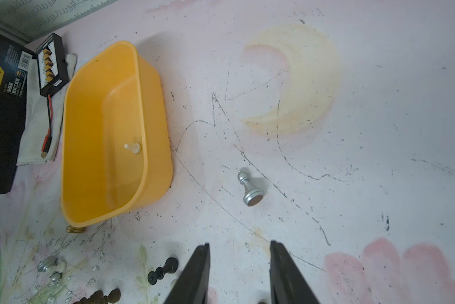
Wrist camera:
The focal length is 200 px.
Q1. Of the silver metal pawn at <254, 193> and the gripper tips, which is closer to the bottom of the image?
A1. The gripper tips.

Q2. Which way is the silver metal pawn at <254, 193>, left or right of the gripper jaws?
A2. Right.

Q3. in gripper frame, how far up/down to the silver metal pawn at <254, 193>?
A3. 65 mm down.

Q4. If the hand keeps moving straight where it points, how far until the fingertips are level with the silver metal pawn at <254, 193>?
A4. 117 mm.

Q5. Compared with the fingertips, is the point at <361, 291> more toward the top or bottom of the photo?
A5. Bottom.

